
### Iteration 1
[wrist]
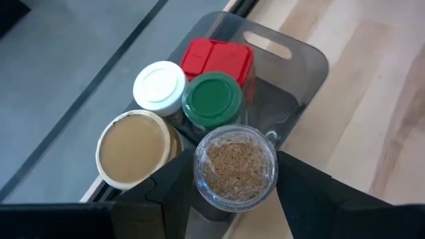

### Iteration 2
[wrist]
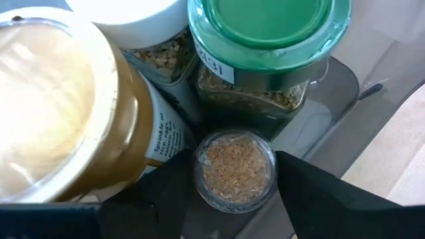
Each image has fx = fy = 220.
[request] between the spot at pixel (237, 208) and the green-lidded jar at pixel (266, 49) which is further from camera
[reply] the spot at pixel (237, 208)
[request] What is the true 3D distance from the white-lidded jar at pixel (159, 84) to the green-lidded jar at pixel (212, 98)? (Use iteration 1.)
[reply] 4.6 cm
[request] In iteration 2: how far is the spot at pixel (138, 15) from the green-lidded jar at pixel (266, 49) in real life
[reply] 3.6 cm
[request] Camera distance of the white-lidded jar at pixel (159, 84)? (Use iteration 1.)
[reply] 17.1 cm
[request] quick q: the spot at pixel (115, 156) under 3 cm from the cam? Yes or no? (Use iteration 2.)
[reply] no
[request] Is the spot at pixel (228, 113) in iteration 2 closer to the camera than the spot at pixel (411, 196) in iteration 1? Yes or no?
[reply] yes
